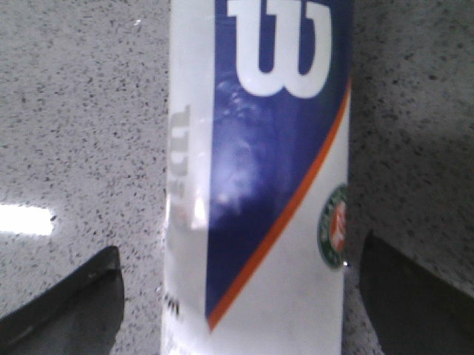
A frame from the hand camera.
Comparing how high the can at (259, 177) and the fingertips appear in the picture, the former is higher.
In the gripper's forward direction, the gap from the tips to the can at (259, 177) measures 12 millimetres.
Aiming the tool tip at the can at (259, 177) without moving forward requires 5 millimetres to the right and 27 millimetres up.
